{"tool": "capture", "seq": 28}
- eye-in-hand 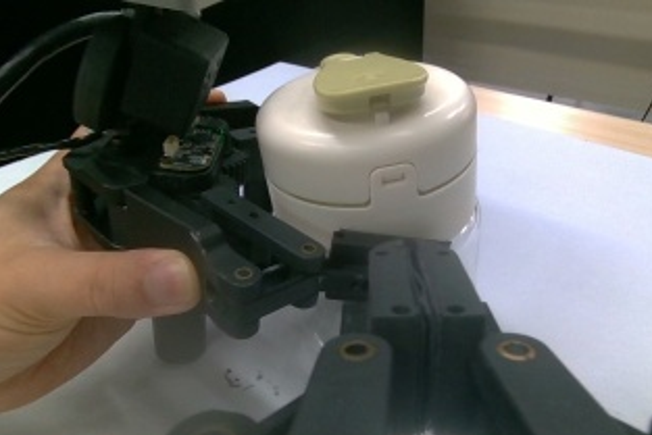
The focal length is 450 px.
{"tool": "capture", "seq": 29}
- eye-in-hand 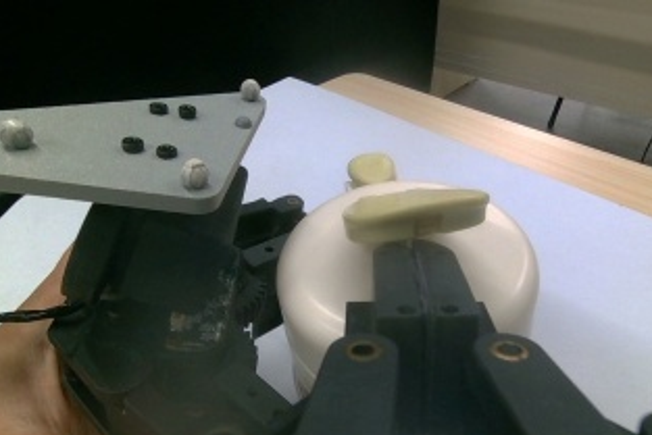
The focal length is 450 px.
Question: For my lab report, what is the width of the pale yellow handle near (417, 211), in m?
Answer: 0.010 metres.

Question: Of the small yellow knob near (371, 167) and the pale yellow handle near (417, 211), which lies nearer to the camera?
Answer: The pale yellow handle.

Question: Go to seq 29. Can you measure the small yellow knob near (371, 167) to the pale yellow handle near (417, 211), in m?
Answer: 0.081 metres.

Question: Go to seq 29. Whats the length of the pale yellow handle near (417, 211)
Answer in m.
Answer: 0.033 metres.

